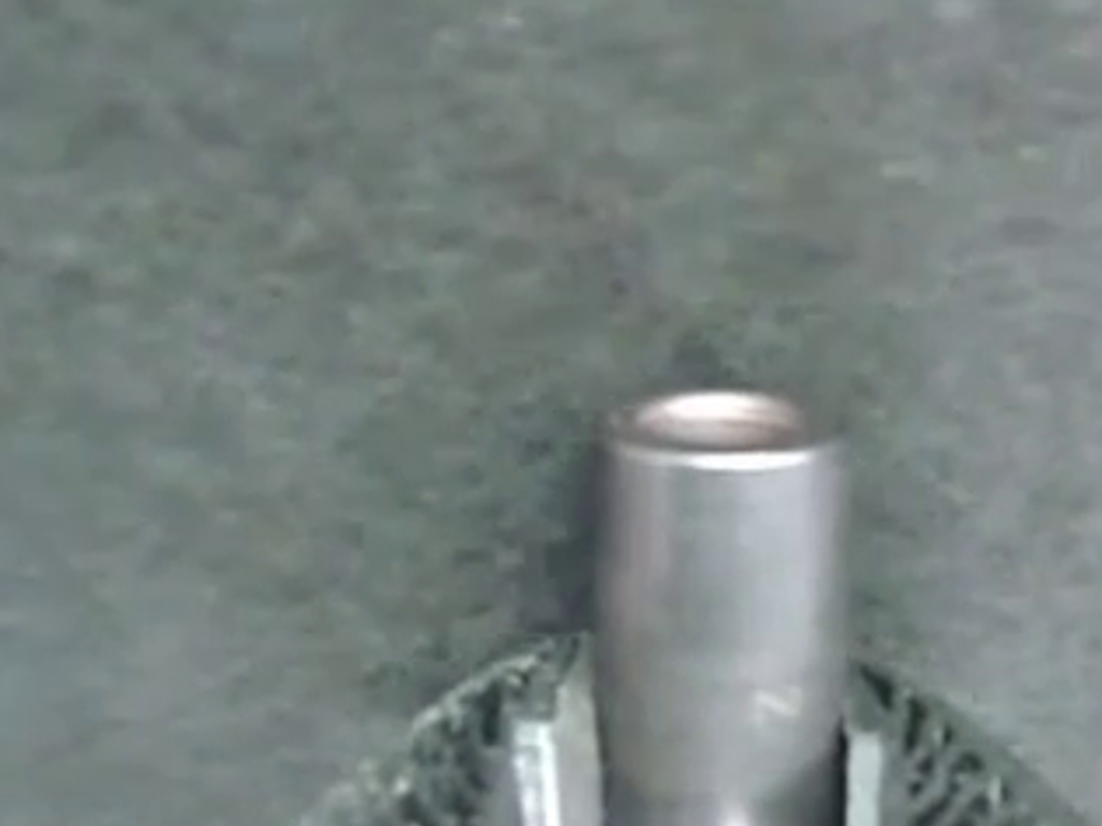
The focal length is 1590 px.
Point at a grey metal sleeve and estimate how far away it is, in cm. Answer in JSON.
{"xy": [722, 589], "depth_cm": 11.7}
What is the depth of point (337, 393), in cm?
13.6
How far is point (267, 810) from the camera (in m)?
0.15
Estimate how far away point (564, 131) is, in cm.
13.0
